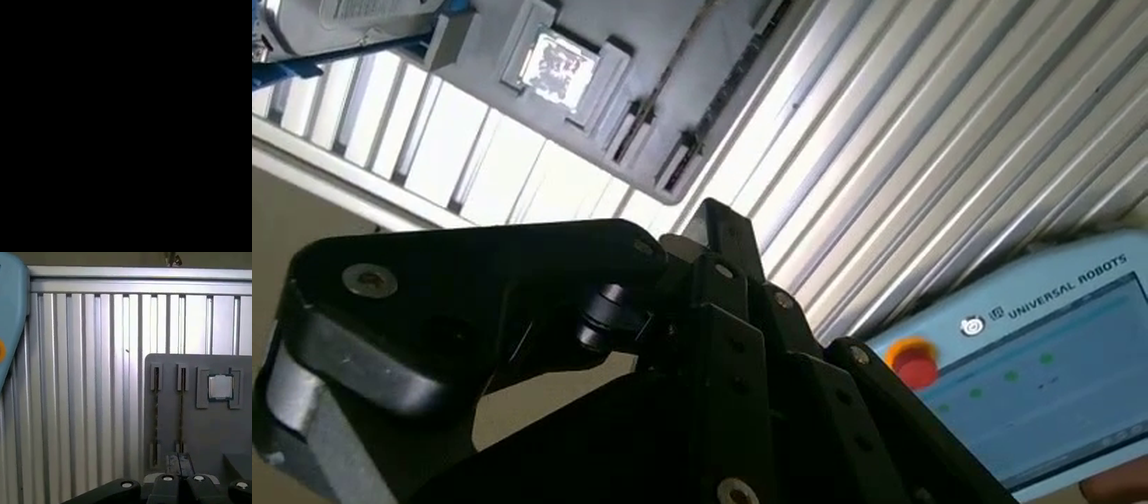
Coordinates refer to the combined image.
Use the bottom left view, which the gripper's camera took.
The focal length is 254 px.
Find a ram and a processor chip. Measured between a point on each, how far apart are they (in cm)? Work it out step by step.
Ram: at (182, 417), depth ≈ 36.2 cm
Processor chip: at (220, 387), depth ≈ 35.1 cm
Difference in the image plane ≈ 6.7 cm
Depth difference = 36.2 - 35.1 = 1.1 cm
Total distance = sqrt(difference in the image plane^2 + depth difference^2) = sqrt(6.7^2 + 1.1^2) = 6.8 cm
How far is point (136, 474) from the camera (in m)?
0.379
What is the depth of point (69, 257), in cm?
106.0
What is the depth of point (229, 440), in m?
0.371
